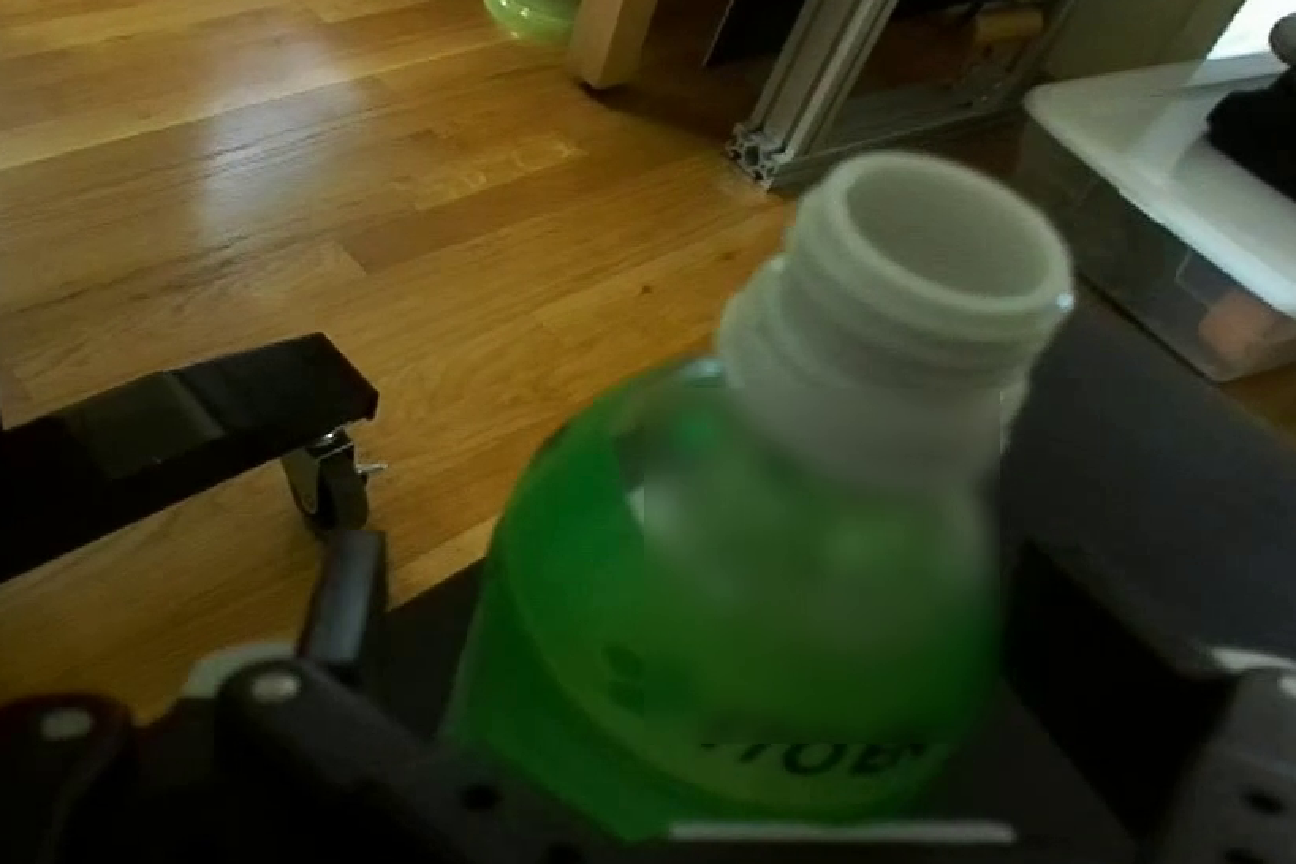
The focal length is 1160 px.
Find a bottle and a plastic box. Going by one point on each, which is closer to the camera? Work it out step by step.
Bottle: pixel (730, 660), depth ≈ 12.8 cm
Plastic box: pixel (1250, 285), depth ≈ 120.2 cm
Compare the depths: 12.8 < 120.2
Answer: bottle
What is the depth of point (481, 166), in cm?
130.0
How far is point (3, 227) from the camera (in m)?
1.09
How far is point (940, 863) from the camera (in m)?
0.09
